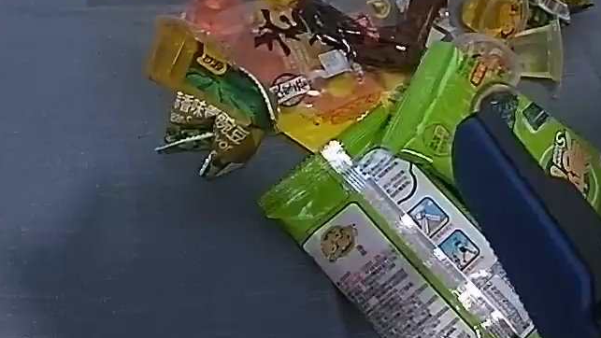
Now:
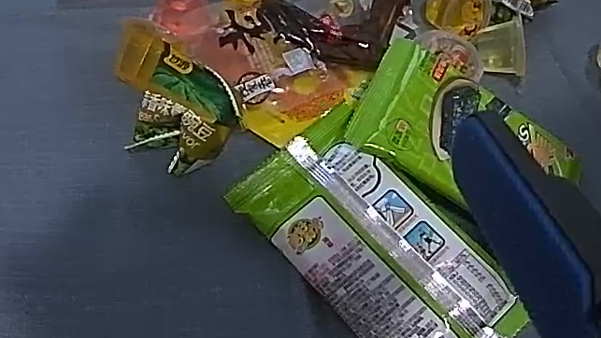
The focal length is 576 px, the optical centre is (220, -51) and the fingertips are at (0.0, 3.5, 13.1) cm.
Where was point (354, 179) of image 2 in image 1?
[390, 186]
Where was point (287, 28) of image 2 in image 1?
[323, 29]
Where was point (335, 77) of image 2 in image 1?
[371, 80]
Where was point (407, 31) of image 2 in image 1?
[444, 33]
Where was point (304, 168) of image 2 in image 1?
[338, 173]
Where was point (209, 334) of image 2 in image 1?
out of view
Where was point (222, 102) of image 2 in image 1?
[257, 104]
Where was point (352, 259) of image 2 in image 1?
[386, 267]
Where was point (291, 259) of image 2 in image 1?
[323, 267]
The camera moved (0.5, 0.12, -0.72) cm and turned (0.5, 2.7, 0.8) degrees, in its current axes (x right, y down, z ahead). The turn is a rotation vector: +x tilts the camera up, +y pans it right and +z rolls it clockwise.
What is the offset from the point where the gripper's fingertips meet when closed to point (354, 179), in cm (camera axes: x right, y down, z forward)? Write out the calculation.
In image 1: (390, 186)
Lens distortion: too large to triangulate
Estimated depth ≈ 25.5 cm
Right of the camera ≈ 6.4 cm
Down from the camera ≈ 11.0 cm
Offset = (right, down, depth) − fingertips = (6.4, 11.0, 25.5) − (0.0, 3.5, 13.1) = (6.4, 7.5, 12.4) cm
Between the fingers? no
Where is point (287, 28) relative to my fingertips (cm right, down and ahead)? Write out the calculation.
In image 1: (323, 29)
Lens distortion: small
Without the rotation = (323, 29) rotated by (-0.5, -2.7, -0.8) degrees = (296, 32)
Shift in x = 296 − 287 = 9 px, too small to triangulate
Estimated depth ≈ 32.3 cm
Right of the camera = (x − centre x) × depth / focal length = (287 − 220) × 32.3 / 576 = 3.8 cm
Down from the camera = (y − centre y) × depth / focal length = (28 − (-51)) × 32.3 / 576 = 4.4 cm
Offset = (right, down, depth) − fingertips = (3.8, 4.4, 32.3) − (0.0, 3.5, 13.1) = (3.8, 0.9, 19.2) cm
Between the fingers? no
